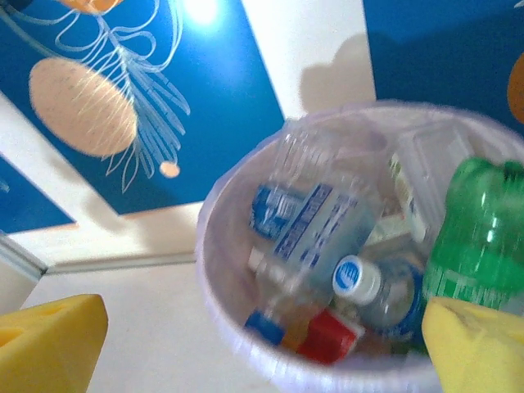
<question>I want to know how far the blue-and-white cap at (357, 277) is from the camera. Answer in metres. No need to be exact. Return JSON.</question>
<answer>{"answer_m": 0.24}</answer>
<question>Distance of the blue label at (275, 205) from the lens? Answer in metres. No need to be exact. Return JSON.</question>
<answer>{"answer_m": 0.31}</answer>
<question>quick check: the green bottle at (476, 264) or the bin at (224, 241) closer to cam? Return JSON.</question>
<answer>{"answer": "green bottle"}</answer>
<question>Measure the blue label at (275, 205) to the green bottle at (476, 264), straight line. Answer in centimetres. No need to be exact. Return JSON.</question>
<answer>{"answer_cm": 17}</answer>
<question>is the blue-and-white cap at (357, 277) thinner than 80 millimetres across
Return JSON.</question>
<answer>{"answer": true}</answer>
